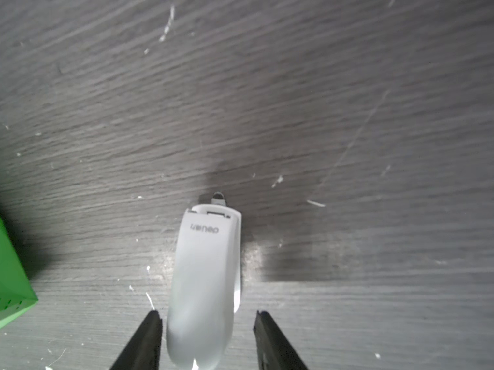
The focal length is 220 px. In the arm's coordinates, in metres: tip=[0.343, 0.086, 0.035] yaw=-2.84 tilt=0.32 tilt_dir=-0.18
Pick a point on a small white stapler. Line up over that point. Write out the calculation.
Small white stapler: at (211, 226)
Where the gripper would land: (216, 321)
Gap right in the picture ~ -0.001 m
Gap up in the picture ~ 0.042 m
Picture right, in the arm's axes = (cos(yaw), sin(yaw)) = (cos(-2.84), sin(-2.84)) = (-0.955, -0.297)
Picture up, in the arm's axes = (-sin(yaw), cos(yaw)) = (0.297, -0.955)
Move = gap right * picture right + gap up * picture up = -0.001 * (-0.955, -0.297) + 0.042 * (0.297, -0.955) = (0.013, -0.040) m
New position = tip + move = (0.343, 0.086) + (0.013, -0.040) = (0.356, 0.046) m
Distance to move = sqrt(0.013**2 + (-0.040)**2) = 0.042 m
Lined up before moving (within 0.02 m)? 0.042 >= 0.02, so no
